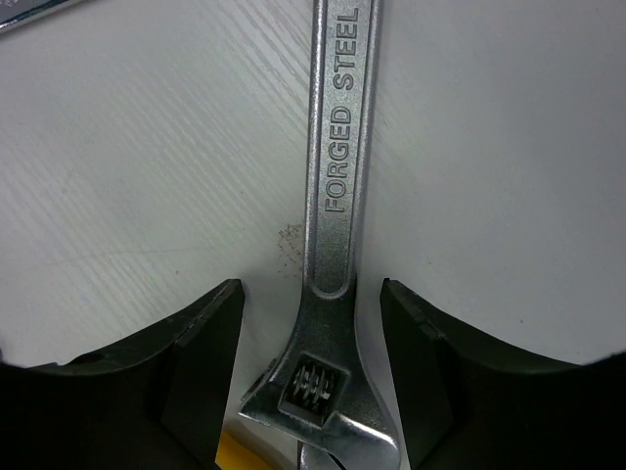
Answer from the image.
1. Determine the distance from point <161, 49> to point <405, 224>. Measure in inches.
Best guess: 4.4 inches.
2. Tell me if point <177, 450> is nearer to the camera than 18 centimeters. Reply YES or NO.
YES.
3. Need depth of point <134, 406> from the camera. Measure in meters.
Roughly 0.063 meters.
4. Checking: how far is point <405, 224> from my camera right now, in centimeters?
14.9 centimeters, roughly.
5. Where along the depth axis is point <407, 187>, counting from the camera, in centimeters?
14.7 centimeters.
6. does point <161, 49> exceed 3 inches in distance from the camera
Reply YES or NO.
YES.
